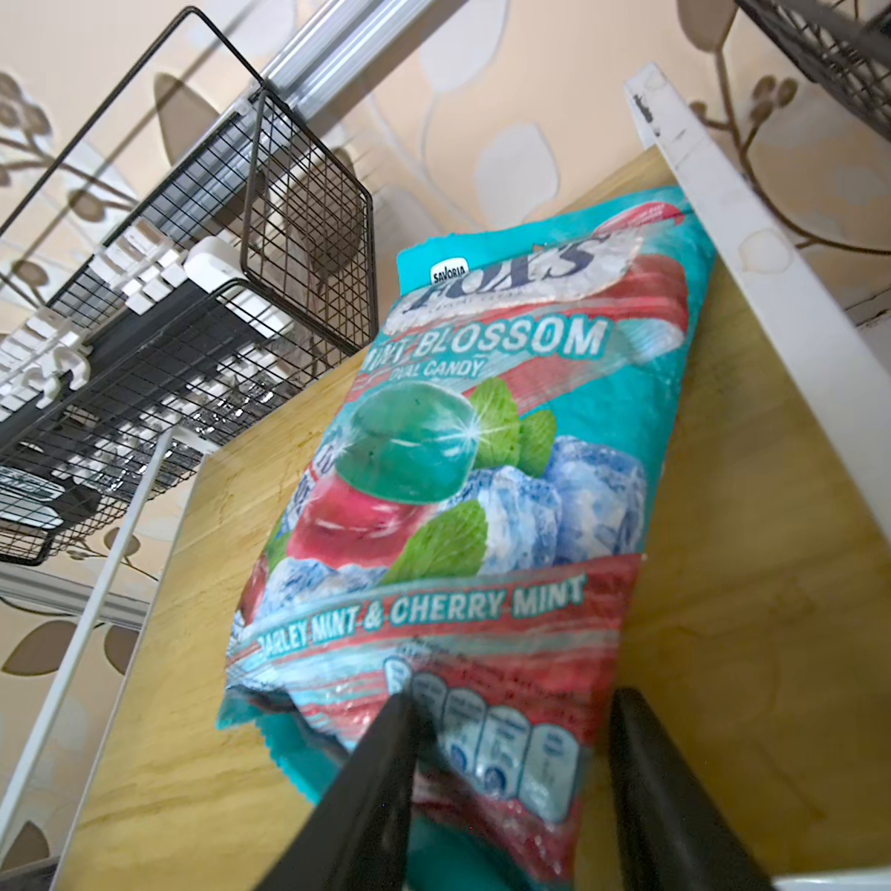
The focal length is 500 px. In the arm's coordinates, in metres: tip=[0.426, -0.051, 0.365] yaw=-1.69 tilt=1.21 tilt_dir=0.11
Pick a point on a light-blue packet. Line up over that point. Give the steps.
Light-blue packet: pixel (480, 462)
Spot straight below the gripper: (510, 718)
Offset right in the image ≈ 0.003 m
Offset up in the image ≈ 0.045 m
Image right, in the arm's axes = (cos(yaw), sin(yaw)) = (cos(-1.69), sin(-1.69)) = (-0.119, -0.993)
Image up, in the arm's axes = (-sin(yaw), cos(yaw)) = (0.993, -0.119)
Move = offset right × image right + offset up × image up = 0.003 × (-0.119, -0.993) + 0.045 × (0.993, -0.119) = (0.044, -0.008) m
New position = tip + move = (0.426, -0.051) + (0.044, -0.008) = (0.470, -0.059) m
Length of the move = √(0.044² + (-0.008)²) = 0.045 m
Lined up already (within 0.02 m)? 0.045 ≥ 0.02, so no
